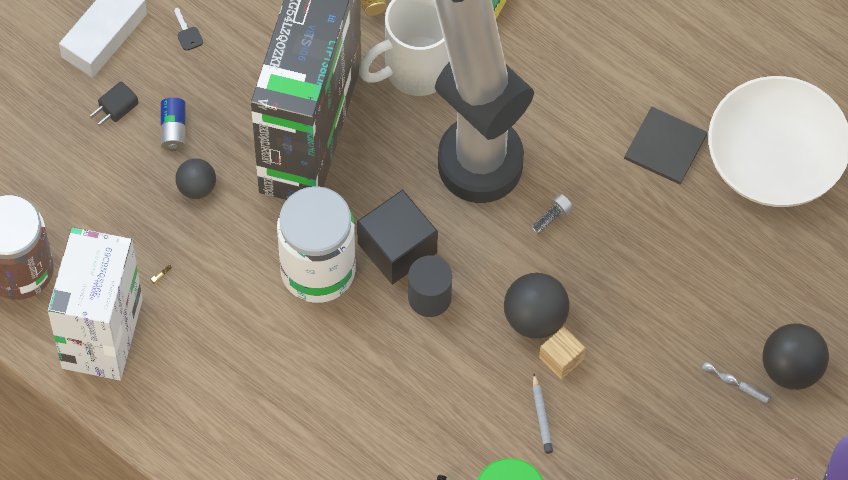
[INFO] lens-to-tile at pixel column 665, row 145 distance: 3.50 metres
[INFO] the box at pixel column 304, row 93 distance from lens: 3.29 metres
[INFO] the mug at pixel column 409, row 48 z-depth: 3.43 metres
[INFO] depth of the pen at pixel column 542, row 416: 3.38 metres
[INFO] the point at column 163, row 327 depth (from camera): 3.42 metres
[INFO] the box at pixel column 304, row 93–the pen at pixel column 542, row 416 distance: 0.41 metres
